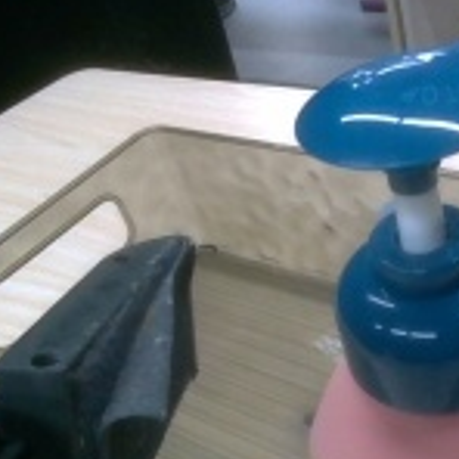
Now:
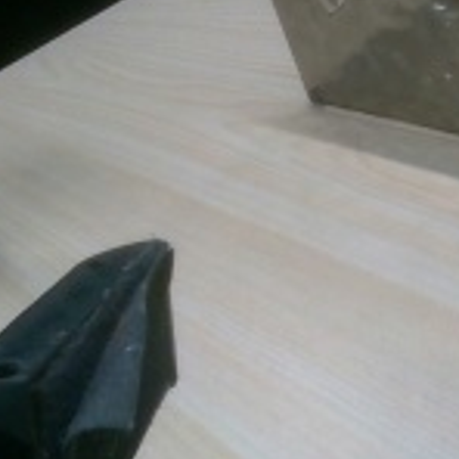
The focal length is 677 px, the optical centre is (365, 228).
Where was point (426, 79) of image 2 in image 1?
out of view
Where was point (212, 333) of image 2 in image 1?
out of view
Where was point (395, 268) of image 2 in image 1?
out of view
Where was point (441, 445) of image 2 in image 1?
out of view
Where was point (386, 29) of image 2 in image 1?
out of view
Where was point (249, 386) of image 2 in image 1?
out of view
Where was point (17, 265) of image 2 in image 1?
out of view
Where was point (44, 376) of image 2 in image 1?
on the gripper
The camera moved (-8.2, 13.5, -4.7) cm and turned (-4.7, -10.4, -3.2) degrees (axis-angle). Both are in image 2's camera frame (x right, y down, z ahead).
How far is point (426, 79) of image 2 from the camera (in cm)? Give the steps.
Match in image 1: out of view, so can't triangulate
Estimated depth ≈ 28.9 cm
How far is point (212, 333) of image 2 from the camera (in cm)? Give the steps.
Match in image 1: out of view, so can't triangulate
Estimated depth ≈ 24.6 cm
